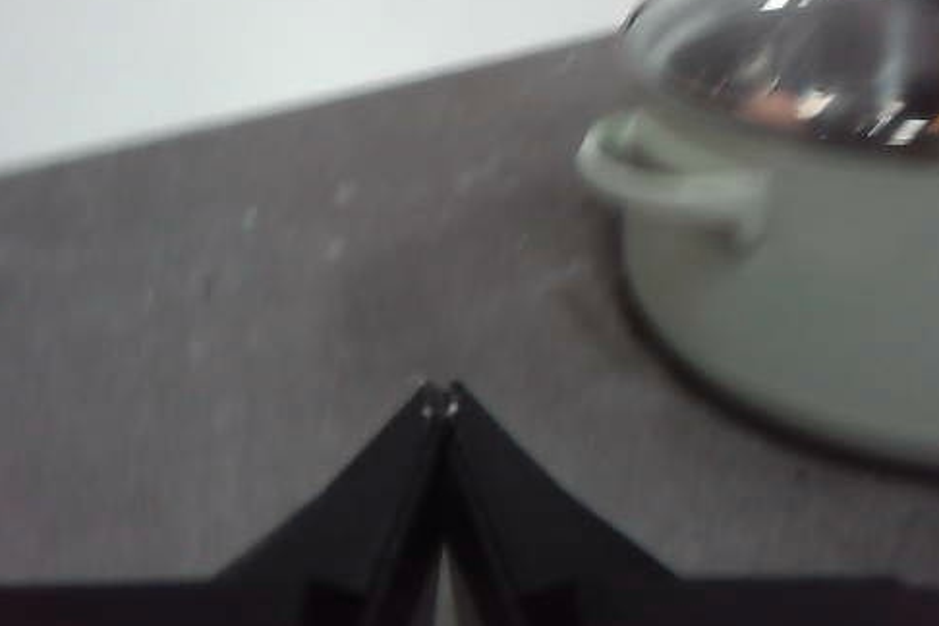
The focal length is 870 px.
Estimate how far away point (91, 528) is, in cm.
35.4
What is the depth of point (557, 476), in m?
0.34
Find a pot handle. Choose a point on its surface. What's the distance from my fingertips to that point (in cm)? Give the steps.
Where the fingertips would meet: pixel (440, 411), depth: about 13.3 cm
Pot handle: pixel (717, 199), depth: about 27.8 cm
Ahead = object depth - fingertip depth = 27.8 - 13.3 = 14.5 cm
Right of the fingertips: about 8.7 cm
Down from the fingertips: about -3.8 cm
Total distance = sqrt(ahead^2 + right^2 + down^2) = sqrt(14.5^2 + 8.7^2 + (-3.8)^2) = 17.3 cm
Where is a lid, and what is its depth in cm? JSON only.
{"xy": [897, 39], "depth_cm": 41.2}
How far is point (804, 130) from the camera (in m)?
0.26
